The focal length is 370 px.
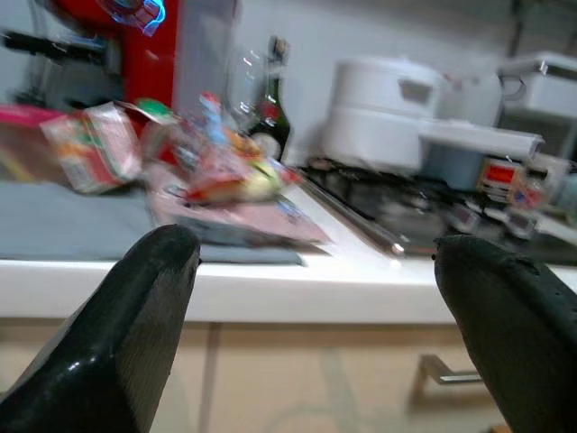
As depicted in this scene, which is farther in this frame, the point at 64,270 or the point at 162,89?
the point at 162,89

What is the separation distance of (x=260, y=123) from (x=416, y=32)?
460mm

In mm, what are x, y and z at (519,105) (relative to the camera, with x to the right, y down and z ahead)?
(533, -244, 840)

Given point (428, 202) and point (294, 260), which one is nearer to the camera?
point (294, 260)

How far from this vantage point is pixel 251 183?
280 millimetres

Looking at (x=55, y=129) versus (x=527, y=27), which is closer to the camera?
(x=55, y=129)

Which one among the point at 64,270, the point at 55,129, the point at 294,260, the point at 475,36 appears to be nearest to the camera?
the point at 64,270

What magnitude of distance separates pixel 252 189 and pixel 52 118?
0.753 feet

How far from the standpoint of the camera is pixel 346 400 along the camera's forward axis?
319mm

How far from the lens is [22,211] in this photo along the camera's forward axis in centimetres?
27.7

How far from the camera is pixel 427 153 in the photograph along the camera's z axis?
641mm

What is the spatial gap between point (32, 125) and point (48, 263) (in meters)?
0.18

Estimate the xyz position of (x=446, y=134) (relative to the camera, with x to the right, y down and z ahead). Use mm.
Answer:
(249, -121, 574)

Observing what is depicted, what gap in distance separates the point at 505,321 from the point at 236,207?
0.722 ft

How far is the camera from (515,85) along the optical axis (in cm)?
85.6

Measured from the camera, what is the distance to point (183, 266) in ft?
0.29

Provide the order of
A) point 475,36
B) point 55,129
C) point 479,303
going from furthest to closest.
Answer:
point 475,36 → point 55,129 → point 479,303

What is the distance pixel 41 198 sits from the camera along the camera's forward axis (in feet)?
1.03

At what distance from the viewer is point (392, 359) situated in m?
0.32

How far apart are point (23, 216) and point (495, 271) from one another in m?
0.31

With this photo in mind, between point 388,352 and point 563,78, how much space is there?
2.793 feet

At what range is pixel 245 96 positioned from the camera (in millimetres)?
685

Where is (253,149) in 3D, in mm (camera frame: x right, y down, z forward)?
(-33, -59, 345)
